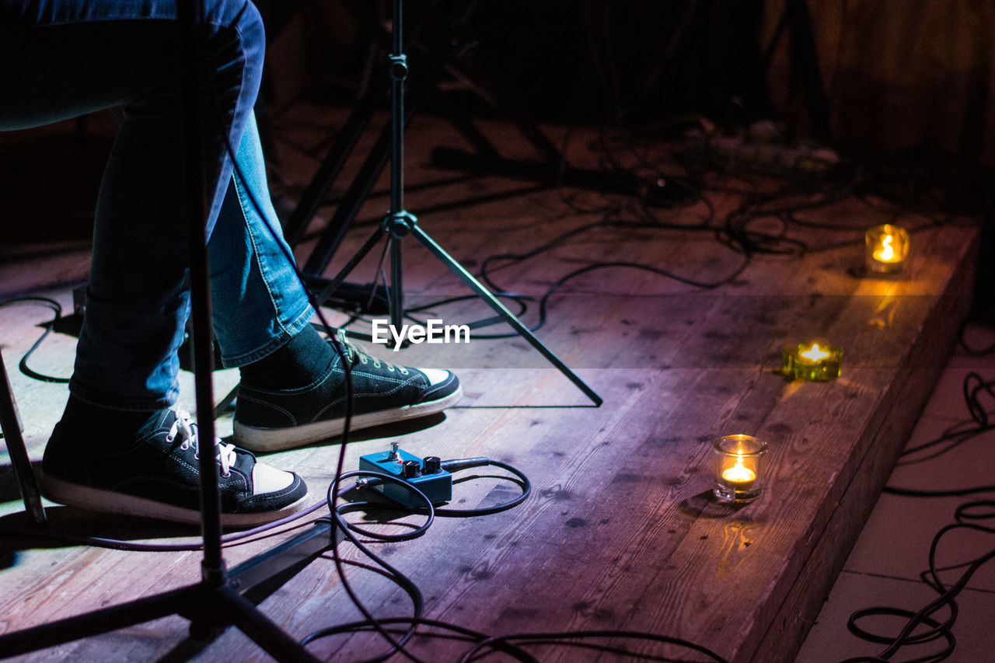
Measure the width of the black sneaker at (x=164, y=476) from the image. A rough figure will do. Tell me briefly.
Close to 0.1 m.
In this image, is the glass candle holder at (x=738, y=467) narrower than 0.02 m? Yes or no?
no
How long would a straight line from the black sneaker at (x=164, y=476) to the glass candle holder at (x=738, y=467) be? A rough figure will do. Tell me briefly.
Just about 0.6 m.
Where along the depth axis is the sneaker rubber sole at (x=149, y=506), counting from the camera? A rough figure will do. Tell me briefly.
Depth: 1.5 m.
Guess the length of the sneaker rubber sole at (x=149, y=506). A rough figure will do. Tell me briefly.
0.3 m or so.
